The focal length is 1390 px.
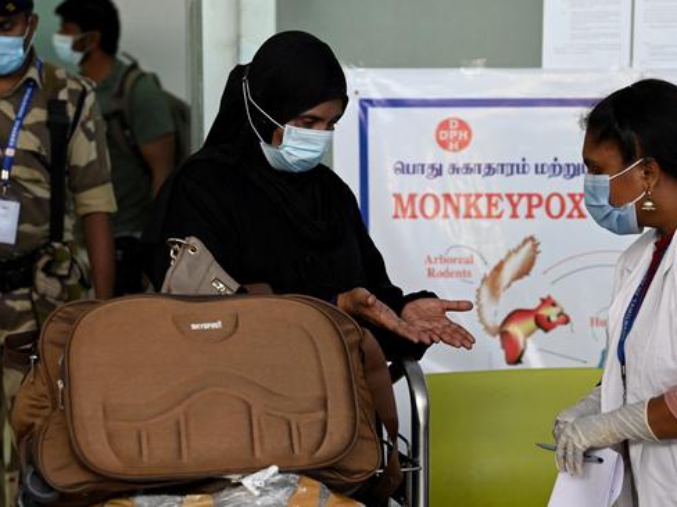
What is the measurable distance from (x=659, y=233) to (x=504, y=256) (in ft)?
5.51

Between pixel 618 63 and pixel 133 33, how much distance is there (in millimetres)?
3182

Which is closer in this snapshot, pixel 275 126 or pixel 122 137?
pixel 275 126

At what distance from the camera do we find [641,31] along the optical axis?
4270mm

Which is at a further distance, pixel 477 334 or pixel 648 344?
pixel 477 334

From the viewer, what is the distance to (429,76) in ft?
14.0

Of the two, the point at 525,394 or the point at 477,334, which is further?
the point at 477,334

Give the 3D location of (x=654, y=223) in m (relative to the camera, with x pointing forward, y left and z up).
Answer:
(2.56, -0.58, 0.06)

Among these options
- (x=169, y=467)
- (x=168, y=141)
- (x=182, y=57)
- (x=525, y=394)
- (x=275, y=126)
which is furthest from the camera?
(x=182, y=57)

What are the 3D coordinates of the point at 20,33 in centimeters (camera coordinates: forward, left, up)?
(390, 89, 62)

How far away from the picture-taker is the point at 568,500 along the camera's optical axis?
2602mm

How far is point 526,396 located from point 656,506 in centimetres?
100

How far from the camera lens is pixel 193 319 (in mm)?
2459

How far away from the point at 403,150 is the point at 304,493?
2.07 meters

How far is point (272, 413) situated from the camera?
2376mm

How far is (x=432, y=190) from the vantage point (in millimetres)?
4267

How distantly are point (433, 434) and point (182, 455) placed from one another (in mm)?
1220

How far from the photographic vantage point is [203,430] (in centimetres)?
233

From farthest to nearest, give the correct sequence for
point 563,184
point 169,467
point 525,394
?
1. point 563,184
2. point 525,394
3. point 169,467

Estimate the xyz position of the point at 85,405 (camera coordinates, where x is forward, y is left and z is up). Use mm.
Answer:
(2330, 424, -255)

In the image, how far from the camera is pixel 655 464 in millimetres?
2488

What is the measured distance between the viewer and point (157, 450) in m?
2.30

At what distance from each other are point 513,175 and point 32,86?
147 cm
